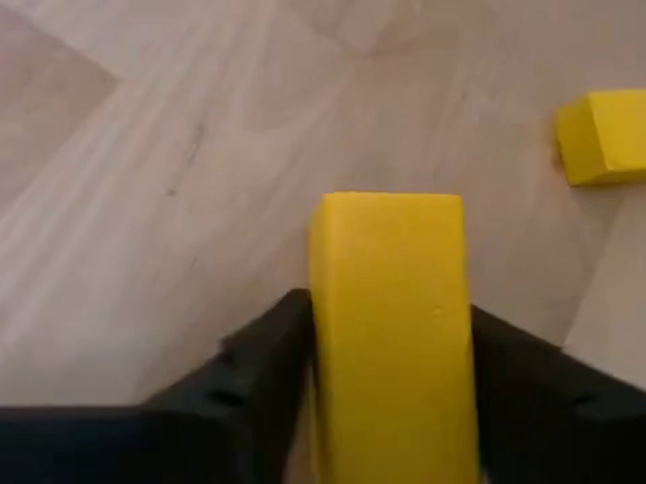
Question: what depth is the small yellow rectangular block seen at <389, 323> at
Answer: 8.2 centimetres

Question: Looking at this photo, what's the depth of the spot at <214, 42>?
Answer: 9.7 centimetres

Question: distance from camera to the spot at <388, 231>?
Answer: 8.4 centimetres

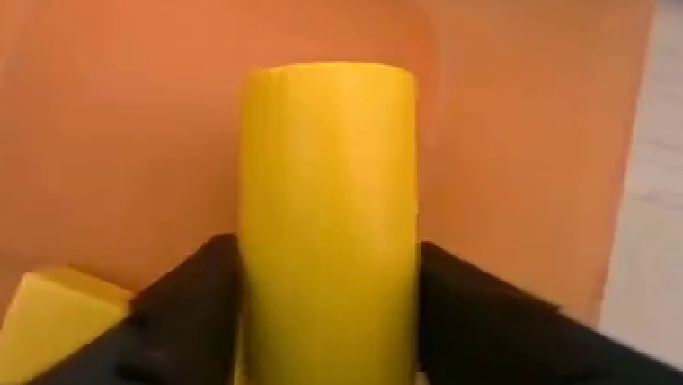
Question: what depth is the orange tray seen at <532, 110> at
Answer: 16.7 centimetres

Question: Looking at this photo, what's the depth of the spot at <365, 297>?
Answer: 9.1 centimetres

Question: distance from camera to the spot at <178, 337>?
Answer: 6.7 centimetres

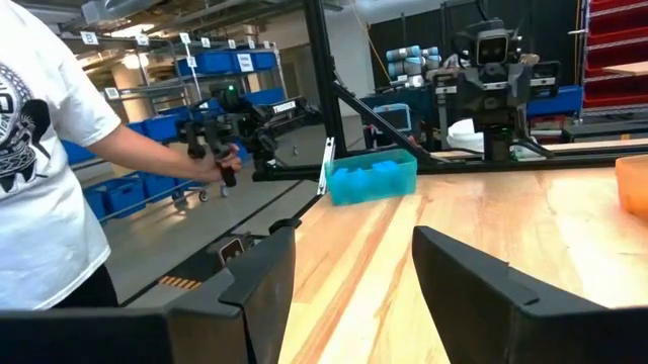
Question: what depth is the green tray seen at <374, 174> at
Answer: 65.4 centimetres

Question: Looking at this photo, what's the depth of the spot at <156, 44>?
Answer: 335.4 centimetres

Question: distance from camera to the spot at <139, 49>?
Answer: 340.7 centimetres

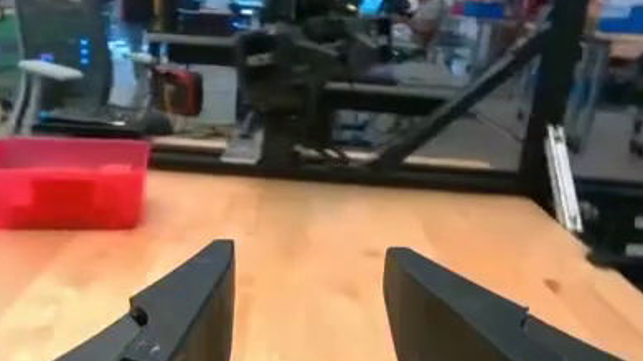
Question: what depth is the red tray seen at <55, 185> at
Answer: 55.4 centimetres

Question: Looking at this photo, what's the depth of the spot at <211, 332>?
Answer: 6.7 centimetres

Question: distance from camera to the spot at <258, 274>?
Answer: 53.8 centimetres

